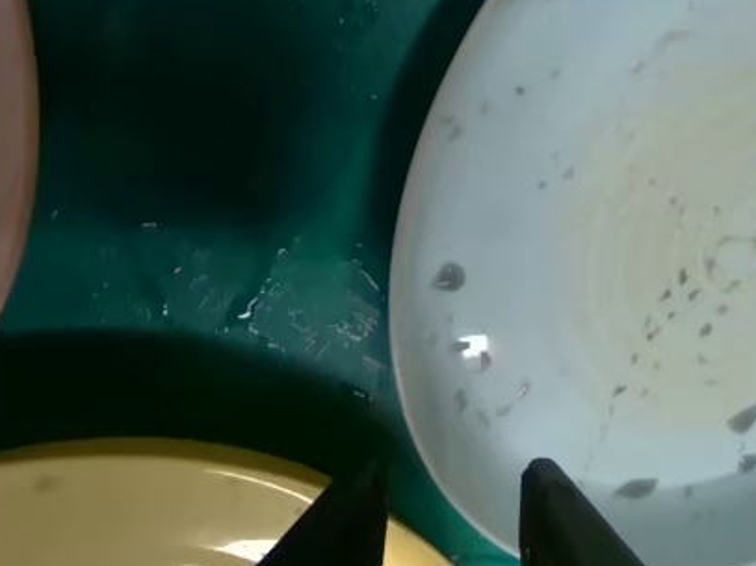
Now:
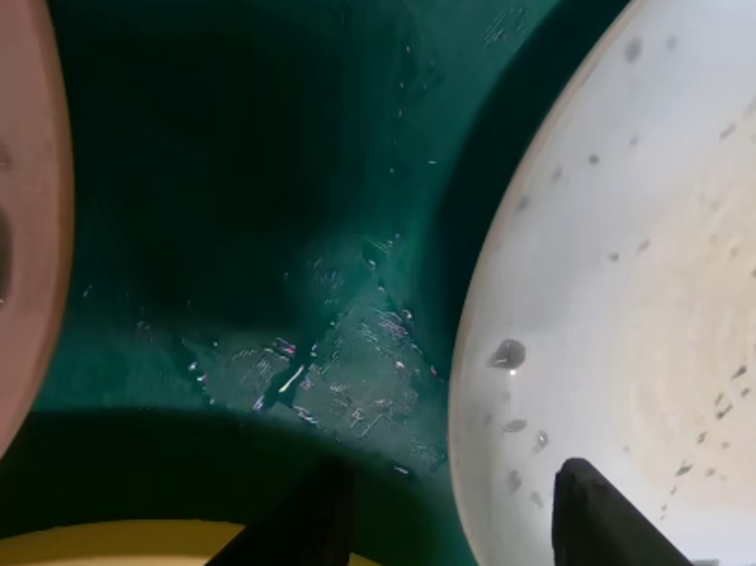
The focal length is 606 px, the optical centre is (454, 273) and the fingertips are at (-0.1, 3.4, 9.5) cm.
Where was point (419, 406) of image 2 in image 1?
[370, 329]
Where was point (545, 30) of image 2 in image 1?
out of view
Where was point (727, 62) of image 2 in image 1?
[634, 1]
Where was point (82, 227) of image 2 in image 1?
[46, 152]
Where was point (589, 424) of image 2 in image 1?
[529, 346]
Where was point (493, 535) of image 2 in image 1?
[442, 450]
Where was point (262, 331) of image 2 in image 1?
[219, 254]
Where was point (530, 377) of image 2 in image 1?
[471, 300]
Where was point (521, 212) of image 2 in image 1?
[454, 140]
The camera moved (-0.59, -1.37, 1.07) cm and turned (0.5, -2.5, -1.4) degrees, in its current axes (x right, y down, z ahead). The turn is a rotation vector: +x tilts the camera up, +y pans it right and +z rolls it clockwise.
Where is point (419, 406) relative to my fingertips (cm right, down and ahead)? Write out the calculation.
In image 1: (370, 329)
Lens distortion: small
Corrected for the turn = (370, 329) rotated by (-0.5, 2.5, 1.4) degrees = (395, 332)
Parallax in y = 332 - 406 = -74 px
Pixels from centre = 332 - 273 = 59 px
Depth = (focal length × move down - pixels from centre × move ahead) / parallax = (606 × (-1.37) - 59 × 1.07) / (-74) = (-830.22 - 63.13) / (-74) = -893.35 / (-74) = 12.1 cm
Right of the camera = (x - centre x) × depth / focal length = (419 - 454) × 12.1 / 606 = -0.7 cm
Down from the camera = (y - centre y) × depth / focal length = (406 - 273) × 12.1 / 606 = 2.7 cm
Offset = (right, down, depth) - fingertips = (-0.7, 2.7, 12.1) - (-0.1, 3.4, 9.5) = (-0.6, -0.7, 2.6) cm
Would the fingertips close on that exact spot? no
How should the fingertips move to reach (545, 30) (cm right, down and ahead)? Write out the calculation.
In image 1: out of view, so can't triangulate
Depth by eye ≈ 9.6 cm
Right of the camera = (x - centre x) × depth / focal length = (545 - 454) × 9.6 / 606 = 1.4 cm
Down from the camera = (y - centre y) × depth / focal length = (30 - 273) × 9.6 / 606 = -3.8 cm
Offset = (right, down, depth) - fingertips = (1.4, -3.8, 9.6) - (-0.1, 3.4, 9.5) = (1.5, -7.2, 0.1) cm
Would the fingertips close on that exact spot? no
